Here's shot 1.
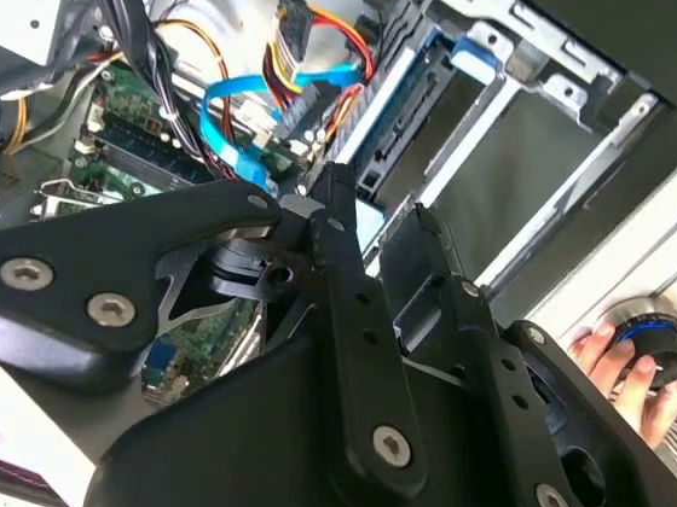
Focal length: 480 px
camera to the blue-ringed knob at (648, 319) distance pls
roughly 41 centimetres

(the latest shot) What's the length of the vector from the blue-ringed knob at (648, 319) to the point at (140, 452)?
roughly 46 centimetres

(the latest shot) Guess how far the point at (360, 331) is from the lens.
roughly 8 centimetres

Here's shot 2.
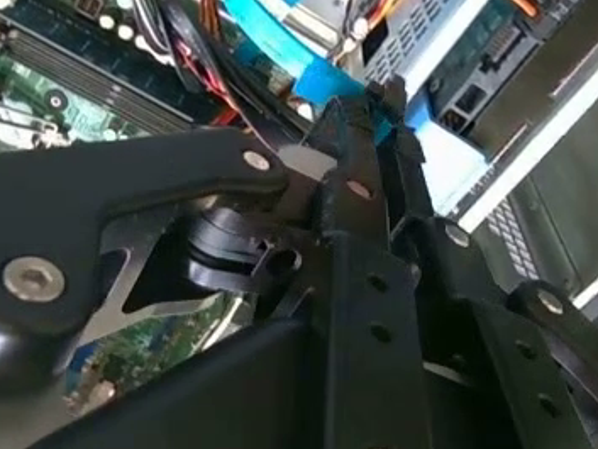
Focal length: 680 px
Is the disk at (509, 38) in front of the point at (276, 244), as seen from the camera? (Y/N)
N

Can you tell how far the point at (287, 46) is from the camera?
roughly 16 centimetres

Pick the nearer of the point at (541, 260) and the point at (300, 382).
the point at (300, 382)

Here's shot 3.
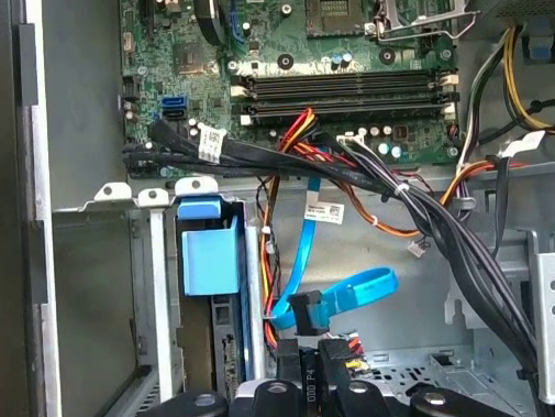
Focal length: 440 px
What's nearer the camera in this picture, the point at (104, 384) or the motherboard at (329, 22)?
the point at (104, 384)

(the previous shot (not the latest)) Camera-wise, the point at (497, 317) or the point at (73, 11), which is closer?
the point at (497, 317)

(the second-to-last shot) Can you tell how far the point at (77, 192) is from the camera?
roughly 9 centimetres

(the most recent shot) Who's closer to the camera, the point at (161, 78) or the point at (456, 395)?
the point at (456, 395)

